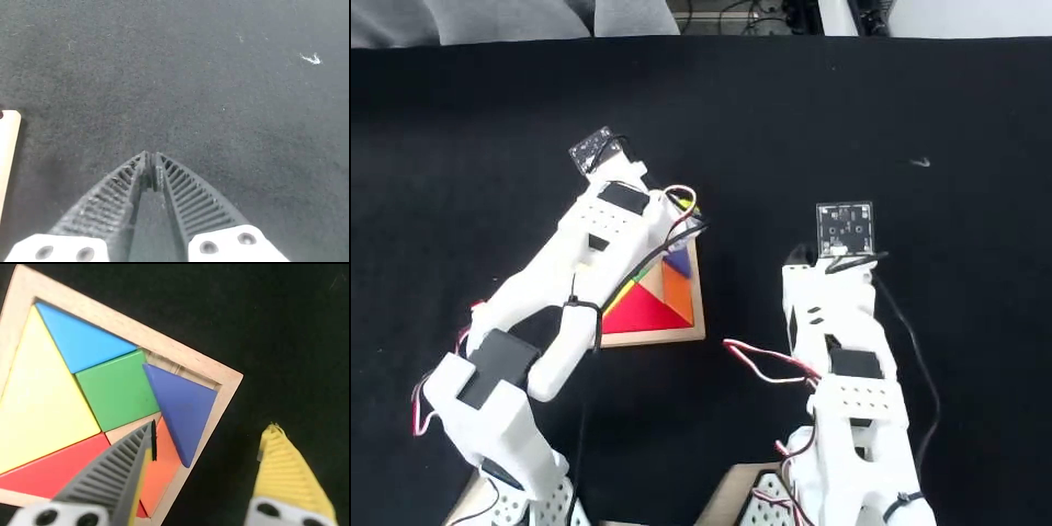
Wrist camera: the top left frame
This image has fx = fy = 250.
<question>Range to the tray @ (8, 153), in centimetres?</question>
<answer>17.3 centimetres</answer>
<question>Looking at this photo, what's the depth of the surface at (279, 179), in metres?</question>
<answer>0.184 metres</answer>
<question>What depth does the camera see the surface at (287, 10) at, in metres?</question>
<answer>0.271 metres</answer>
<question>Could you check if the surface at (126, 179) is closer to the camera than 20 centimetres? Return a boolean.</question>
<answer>true</answer>
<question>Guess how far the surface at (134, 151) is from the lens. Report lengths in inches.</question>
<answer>7.3 inches</answer>
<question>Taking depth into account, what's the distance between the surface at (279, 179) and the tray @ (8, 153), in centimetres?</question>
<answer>19.5 centimetres</answer>
